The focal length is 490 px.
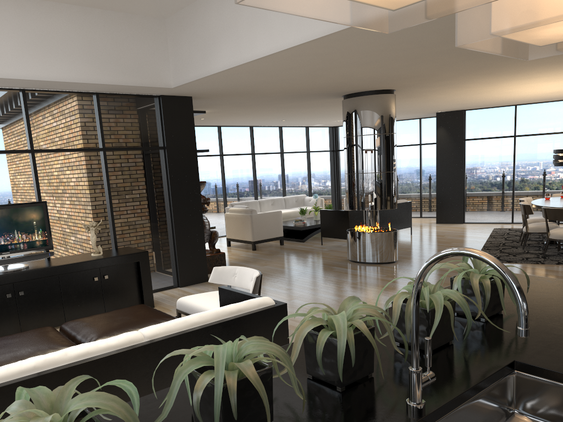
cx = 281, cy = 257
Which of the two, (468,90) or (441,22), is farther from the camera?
(468,90)

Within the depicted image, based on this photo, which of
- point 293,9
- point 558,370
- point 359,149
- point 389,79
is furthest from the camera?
point 359,149

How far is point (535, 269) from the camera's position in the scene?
6.99 m

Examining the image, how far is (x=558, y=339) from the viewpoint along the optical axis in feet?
5.22

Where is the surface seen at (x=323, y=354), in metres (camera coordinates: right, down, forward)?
(0.12, 0.27, 1.36)

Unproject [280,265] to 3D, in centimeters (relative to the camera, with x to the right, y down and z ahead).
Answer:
(-1, 14, 833)

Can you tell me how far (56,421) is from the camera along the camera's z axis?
0.91m

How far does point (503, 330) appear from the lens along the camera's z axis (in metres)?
1.54

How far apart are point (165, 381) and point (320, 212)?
7535mm

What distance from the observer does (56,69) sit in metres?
5.30

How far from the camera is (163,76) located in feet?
20.0

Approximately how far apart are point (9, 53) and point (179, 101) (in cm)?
230

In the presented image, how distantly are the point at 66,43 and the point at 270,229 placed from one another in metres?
5.58

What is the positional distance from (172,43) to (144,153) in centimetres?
150

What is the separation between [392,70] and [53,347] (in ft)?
15.8

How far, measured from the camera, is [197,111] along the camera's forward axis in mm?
8641

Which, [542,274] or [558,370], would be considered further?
[542,274]

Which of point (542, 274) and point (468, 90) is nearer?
point (542, 274)

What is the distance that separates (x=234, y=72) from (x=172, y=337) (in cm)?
362

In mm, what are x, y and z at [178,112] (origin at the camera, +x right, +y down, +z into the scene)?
(-1450, -2046, 6865)

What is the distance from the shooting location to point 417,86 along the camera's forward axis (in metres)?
7.33

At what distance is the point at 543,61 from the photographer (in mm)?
5905

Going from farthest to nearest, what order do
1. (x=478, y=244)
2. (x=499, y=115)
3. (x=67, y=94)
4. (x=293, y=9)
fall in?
(x=499, y=115) → (x=478, y=244) → (x=67, y=94) → (x=293, y=9)
